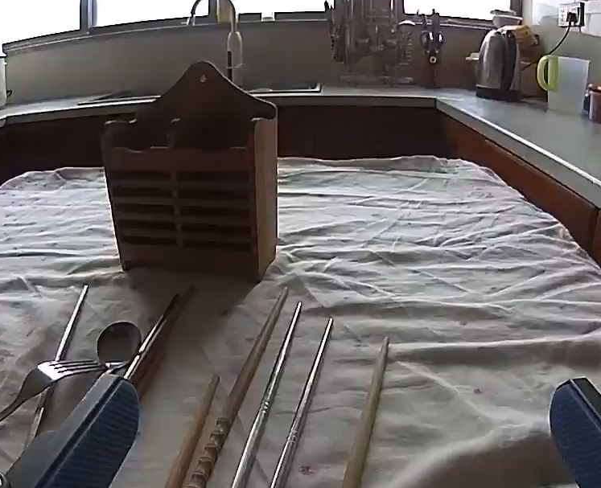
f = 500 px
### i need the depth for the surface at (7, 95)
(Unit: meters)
approx. 1.87m

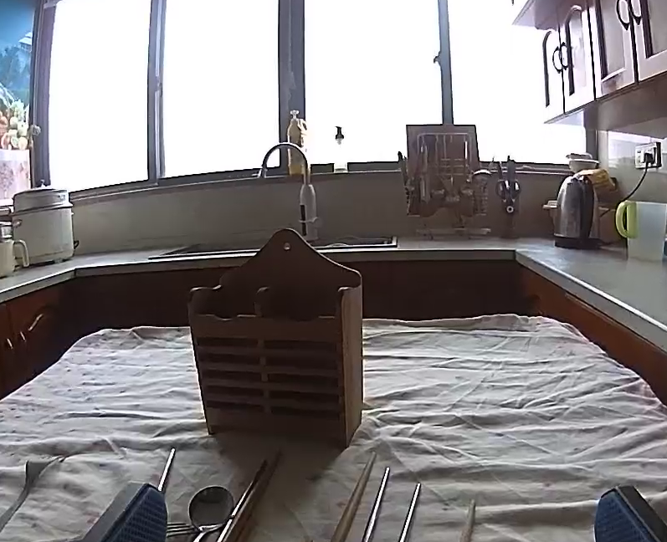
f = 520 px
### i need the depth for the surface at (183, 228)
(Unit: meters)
approx. 2.16m

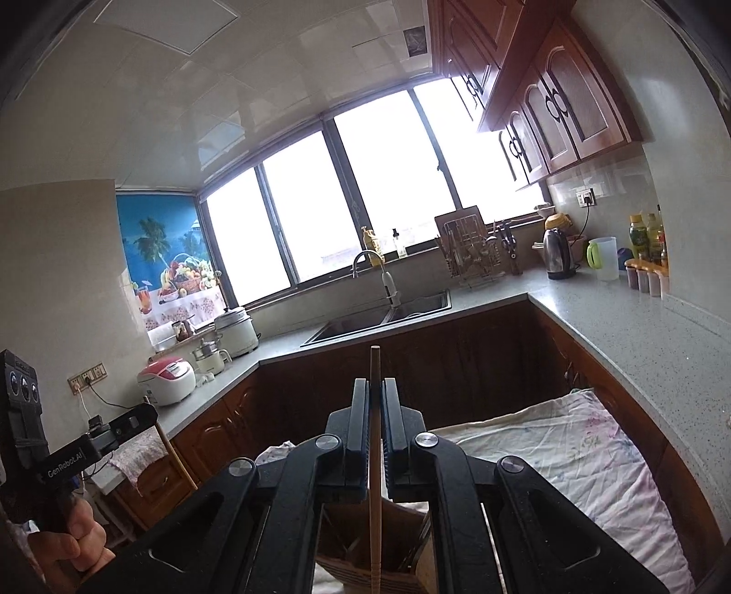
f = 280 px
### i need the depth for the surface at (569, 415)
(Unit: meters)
approx. 0.41m

